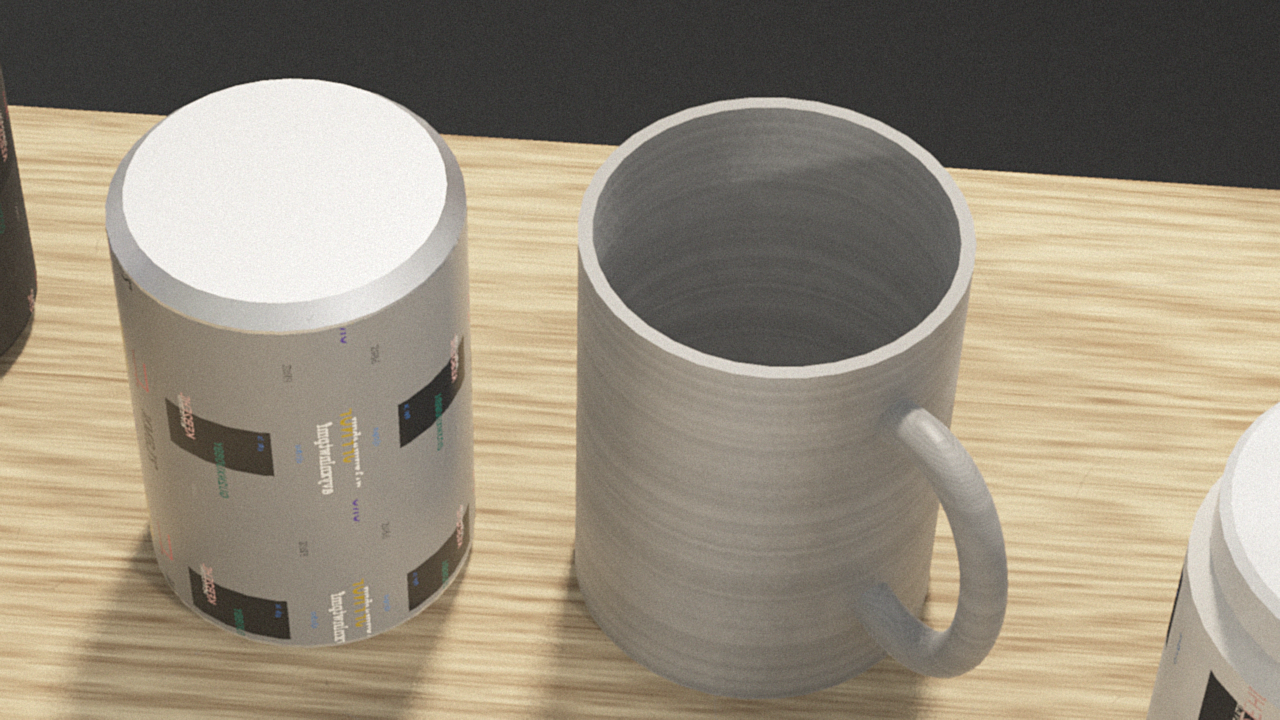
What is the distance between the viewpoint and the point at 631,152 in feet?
2.10

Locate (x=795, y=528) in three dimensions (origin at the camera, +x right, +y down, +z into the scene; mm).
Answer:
(32, 35, 633)

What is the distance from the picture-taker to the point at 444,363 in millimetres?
638

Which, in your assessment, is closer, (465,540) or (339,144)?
(339,144)

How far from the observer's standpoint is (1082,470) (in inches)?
28.47

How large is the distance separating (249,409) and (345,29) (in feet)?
3.83

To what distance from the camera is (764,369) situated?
0.60 meters

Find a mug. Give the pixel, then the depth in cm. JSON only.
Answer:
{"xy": [776, 468], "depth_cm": 61.8}

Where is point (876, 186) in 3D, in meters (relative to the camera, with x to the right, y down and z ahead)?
(0.051, -0.037, 0.658)

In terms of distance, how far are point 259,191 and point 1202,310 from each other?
0.846ft

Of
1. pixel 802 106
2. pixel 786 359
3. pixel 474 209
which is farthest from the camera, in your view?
pixel 474 209

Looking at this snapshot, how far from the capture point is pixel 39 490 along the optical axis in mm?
712

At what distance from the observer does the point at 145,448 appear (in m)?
0.66

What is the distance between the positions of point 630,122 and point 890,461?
1100mm

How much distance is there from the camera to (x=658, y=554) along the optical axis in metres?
0.65

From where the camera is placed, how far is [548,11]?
178.0 cm

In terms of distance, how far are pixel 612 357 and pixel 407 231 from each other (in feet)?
0.16

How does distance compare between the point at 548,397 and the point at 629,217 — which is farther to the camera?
the point at 548,397
